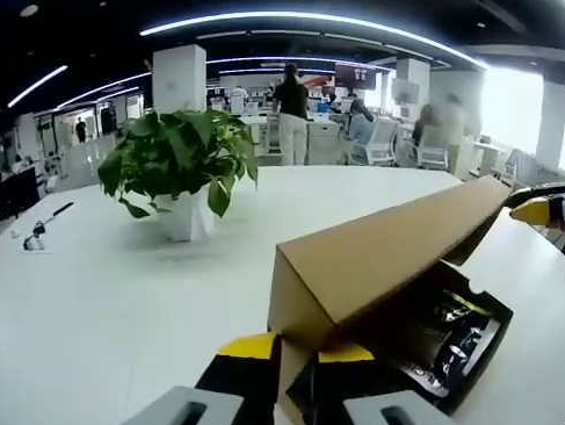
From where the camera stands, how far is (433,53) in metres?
3.617

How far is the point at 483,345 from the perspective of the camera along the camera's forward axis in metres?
0.189

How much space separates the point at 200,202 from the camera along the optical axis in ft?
1.672

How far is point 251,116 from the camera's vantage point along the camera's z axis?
4732 millimetres

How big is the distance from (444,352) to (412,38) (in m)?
5.039

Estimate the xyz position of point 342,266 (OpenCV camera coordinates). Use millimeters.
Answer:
(23, 21, 91)

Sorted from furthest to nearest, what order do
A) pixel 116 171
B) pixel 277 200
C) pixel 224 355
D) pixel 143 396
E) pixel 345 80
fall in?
pixel 345 80 > pixel 277 200 > pixel 116 171 > pixel 143 396 > pixel 224 355

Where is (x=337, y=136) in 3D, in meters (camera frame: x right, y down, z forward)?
(0.671, -0.951, 2.898)

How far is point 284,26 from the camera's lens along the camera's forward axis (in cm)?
358.0

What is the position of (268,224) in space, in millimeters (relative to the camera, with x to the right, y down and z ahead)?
(-34, 30, 604)

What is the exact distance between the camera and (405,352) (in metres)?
0.220

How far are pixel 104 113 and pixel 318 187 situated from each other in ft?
19.247

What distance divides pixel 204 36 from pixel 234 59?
1264 mm

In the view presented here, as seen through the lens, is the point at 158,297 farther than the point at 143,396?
Yes

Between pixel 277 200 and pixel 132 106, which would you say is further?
pixel 132 106

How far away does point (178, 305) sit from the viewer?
0.362 m

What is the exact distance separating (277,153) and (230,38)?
3.358 metres

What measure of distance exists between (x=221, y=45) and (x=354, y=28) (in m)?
3.055

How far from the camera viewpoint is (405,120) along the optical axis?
3.104 meters

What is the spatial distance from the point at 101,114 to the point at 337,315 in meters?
6.330

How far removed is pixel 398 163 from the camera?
2.940 metres

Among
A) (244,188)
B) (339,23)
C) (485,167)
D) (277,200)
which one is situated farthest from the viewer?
(339,23)
